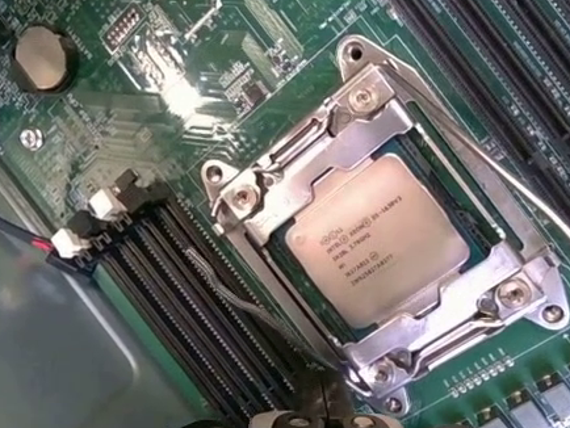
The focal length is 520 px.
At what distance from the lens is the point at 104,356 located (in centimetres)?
17.3

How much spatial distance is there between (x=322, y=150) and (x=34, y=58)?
0.103m

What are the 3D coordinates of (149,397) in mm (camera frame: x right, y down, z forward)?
(-48, 65, 177)

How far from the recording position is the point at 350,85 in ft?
0.492

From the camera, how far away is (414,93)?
0.139 metres

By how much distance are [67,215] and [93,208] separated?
32mm

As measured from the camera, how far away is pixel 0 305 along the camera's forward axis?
15.3 cm

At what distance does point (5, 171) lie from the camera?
0.190m

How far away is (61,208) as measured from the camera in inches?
7.38

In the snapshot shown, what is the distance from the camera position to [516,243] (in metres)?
0.148

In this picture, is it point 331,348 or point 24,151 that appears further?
point 24,151

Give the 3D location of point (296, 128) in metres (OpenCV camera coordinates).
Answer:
(0.003, -0.025, 0.157)

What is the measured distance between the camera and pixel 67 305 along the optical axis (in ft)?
0.574

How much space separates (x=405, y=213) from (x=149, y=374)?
0.352 feet

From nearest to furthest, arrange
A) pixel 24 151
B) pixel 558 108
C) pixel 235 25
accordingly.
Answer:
pixel 558 108, pixel 235 25, pixel 24 151

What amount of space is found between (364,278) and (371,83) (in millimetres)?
56

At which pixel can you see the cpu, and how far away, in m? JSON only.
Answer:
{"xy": [374, 239], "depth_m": 0.152}

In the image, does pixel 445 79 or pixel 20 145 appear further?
pixel 20 145
